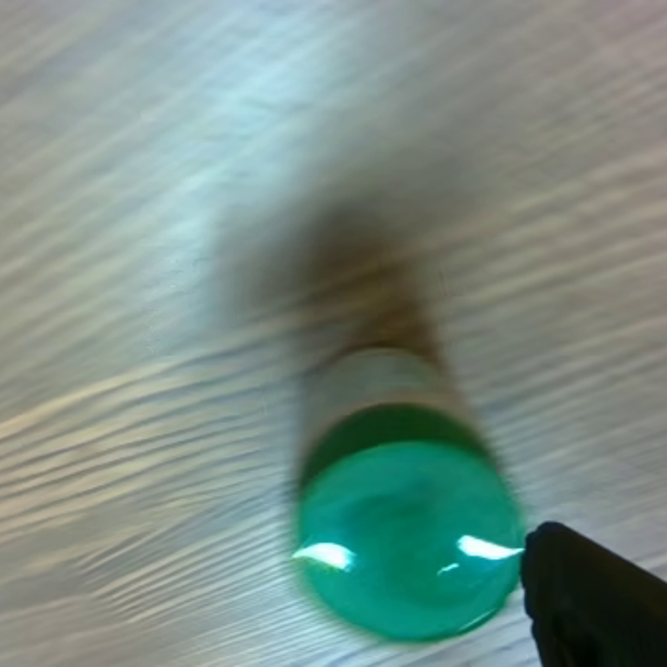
The side of the gripper that the green-lidded jar is on is the right.
The remaining forward travel before the fingers are even with the green-lidded jar is 0.05 metres.
